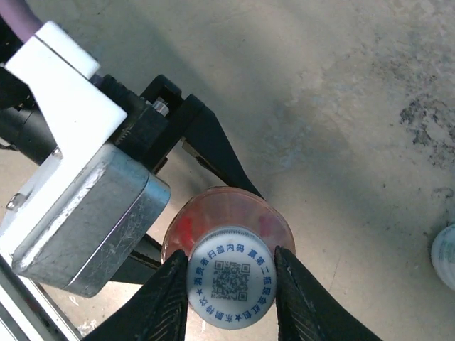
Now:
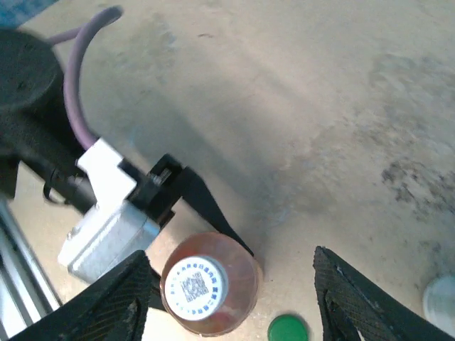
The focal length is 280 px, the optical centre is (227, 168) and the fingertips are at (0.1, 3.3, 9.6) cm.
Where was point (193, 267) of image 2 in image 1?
[229, 251]
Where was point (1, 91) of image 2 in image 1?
out of view
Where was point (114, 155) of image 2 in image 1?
[81, 57]
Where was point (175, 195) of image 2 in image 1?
[177, 136]
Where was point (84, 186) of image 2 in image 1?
[34, 122]
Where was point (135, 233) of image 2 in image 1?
[132, 201]
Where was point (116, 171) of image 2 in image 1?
[89, 89]
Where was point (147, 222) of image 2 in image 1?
[150, 183]
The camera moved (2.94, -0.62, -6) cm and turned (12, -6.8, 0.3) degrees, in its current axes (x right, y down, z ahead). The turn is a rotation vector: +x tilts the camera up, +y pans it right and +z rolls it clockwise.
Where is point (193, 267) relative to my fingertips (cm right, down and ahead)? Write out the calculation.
Match in image 1: (229, 251)
Lens distortion: small
Without the rotation = (229, 251) rotated by (-12, 6.8, -0.3) degrees = (265, 321)
Shift in x = 265 − 193 = 72 px
Pixels from centre = 265 − 227 = 38 px
Depth = (focal length × move right − pixels from centre × move ahead) / shift = (280 × 2.94 − 38 × (-6)) / 72 = (823.2 − (-228)) / 72 = 1051.2 / 72 = 14.6 cm
Right of the camera = (x − centre x) × depth / focal length = (193 − 227) × 14.6 / 280 = -1.8 cm
Down from the camera = (y − centre y) × depth / focal length = (267 − 168) × 14.6 / 280 = 5.2 cm
From the fingertips = (right, down, depth) − fingertips = (-1.8, 5.2, 14.6) − (0.1, 3.3, 9.6) = (-1.9, 1.9, 5.0) cm
Would the fingertips close on that exact spot? no
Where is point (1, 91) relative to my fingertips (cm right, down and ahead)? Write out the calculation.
Match in image 1: out of view, so can't triangulate
Depth by eye ≈ 14.2 cm
Right of the camera ≈ -11.7 cm
Down from the camera ≈ -4.0 cm
From the fingertips = (right, down, depth) − fingertips = (-11.7, -4.0, 14.2) − (0.1, 3.3, 9.6) = (-11.8, -7.3, 4.6) cm
Would the fingertips close on that exact spot? no
